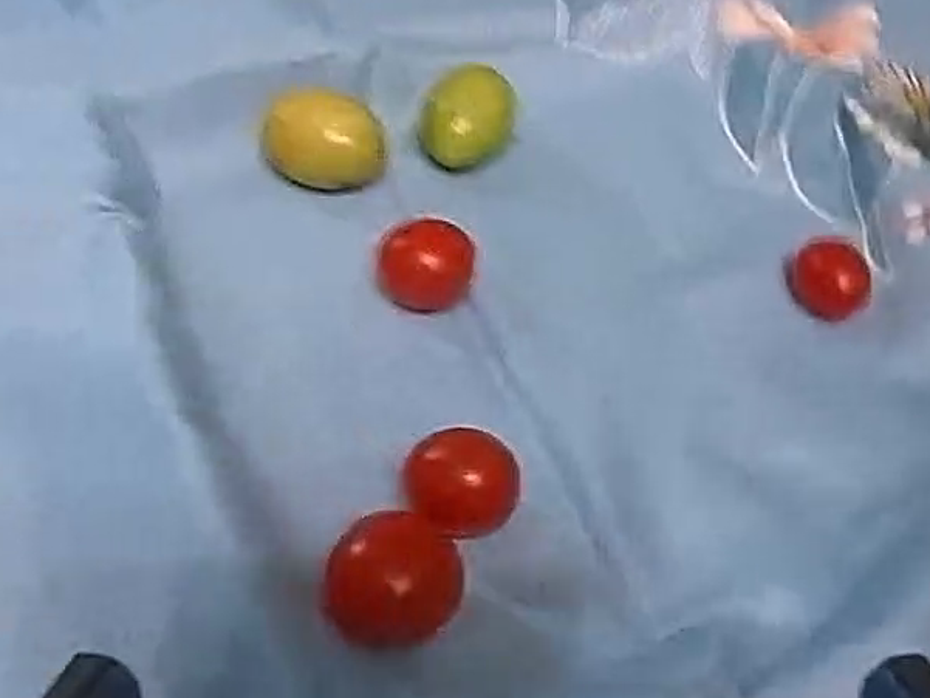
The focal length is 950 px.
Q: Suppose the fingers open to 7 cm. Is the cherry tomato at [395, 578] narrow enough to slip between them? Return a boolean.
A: true
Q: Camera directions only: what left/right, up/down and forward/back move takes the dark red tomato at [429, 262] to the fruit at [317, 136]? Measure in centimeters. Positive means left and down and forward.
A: [+4.1, -4.8, +2.9]
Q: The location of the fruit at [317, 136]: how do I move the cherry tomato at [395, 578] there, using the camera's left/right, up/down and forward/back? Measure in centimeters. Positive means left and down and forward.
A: [+4.1, -12.8, +10.5]
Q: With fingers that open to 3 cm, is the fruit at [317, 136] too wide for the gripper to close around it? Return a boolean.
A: true
